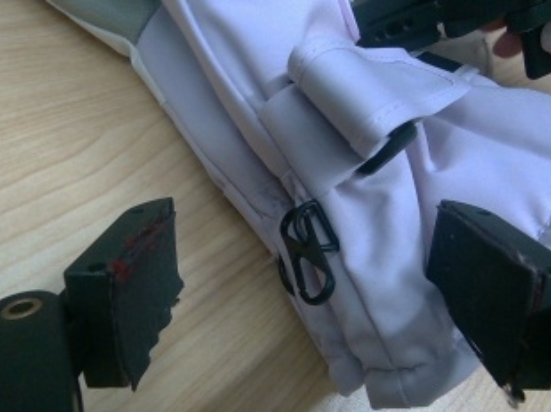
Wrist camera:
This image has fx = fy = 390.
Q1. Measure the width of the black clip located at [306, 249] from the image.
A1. 1.2 centimetres

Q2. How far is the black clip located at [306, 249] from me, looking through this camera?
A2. 9.1 centimetres

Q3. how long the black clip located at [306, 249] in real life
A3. 2.2 centimetres

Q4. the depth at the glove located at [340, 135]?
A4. 8.9 centimetres

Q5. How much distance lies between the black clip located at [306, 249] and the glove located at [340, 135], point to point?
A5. 2.8 centimetres

